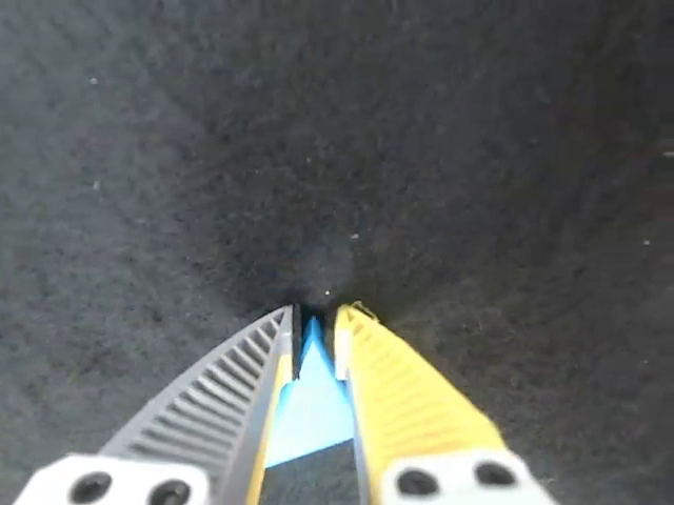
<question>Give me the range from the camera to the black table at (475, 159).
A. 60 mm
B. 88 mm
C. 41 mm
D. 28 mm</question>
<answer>B. 88 mm</answer>
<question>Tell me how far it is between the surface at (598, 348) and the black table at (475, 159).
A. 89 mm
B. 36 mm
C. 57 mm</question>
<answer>C. 57 mm</answer>
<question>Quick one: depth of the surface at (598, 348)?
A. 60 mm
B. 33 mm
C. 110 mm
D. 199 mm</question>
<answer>C. 110 mm</answer>
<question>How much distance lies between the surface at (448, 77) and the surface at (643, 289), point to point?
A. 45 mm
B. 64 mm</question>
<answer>B. 64 mm</answer>
